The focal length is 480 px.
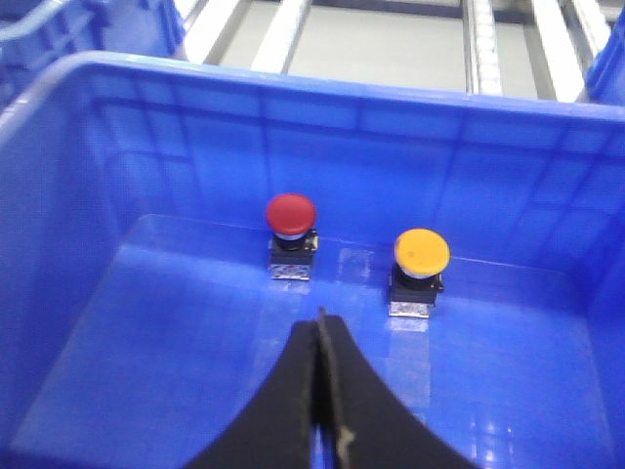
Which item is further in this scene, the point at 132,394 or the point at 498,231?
the point at 498,231

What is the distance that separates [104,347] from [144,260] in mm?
82

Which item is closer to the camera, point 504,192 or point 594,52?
point 504,192

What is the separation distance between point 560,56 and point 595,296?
42.4 cm

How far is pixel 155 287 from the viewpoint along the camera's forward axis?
410 millimetres

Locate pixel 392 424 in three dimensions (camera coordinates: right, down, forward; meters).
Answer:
(0.012, 0.030, 0.071)

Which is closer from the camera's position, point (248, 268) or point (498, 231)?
point (498, 231)

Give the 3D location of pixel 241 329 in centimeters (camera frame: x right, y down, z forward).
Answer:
(-5.4, 8.5, 38.7)

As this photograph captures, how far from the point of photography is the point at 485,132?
0.327m

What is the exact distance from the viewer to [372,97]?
0.321 meters

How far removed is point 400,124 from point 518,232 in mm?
144

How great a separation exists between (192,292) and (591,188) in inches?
12.54

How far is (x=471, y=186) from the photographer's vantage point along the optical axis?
1.199 feet

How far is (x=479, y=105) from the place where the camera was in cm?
31.5

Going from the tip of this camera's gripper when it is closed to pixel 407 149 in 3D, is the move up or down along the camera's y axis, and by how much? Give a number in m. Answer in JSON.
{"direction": "up", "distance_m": 0.086}

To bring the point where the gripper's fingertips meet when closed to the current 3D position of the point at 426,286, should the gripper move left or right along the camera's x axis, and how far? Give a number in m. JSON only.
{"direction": "right", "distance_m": 0.085}

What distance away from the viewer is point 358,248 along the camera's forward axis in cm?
43.7

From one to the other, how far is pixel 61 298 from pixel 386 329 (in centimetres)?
25.0

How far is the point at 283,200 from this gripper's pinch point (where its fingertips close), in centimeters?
25.8

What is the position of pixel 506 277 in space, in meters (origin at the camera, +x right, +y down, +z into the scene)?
(0.171, 0.047, 0.419)

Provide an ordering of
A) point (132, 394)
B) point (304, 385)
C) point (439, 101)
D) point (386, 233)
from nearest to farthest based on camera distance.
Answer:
point (304, 385) → point (439, 101) → point (132, 394) → point (386, 233)

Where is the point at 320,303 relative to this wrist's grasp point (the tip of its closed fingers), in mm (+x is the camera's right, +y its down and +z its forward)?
(7, 35, 287)

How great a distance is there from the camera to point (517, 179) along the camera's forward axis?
1.160 feet

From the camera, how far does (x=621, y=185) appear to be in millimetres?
344

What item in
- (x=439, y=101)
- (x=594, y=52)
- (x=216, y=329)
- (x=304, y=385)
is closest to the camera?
(x=304, y=385)

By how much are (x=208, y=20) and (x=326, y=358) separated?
69.7 centimetres

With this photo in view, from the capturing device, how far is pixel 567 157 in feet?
1.093
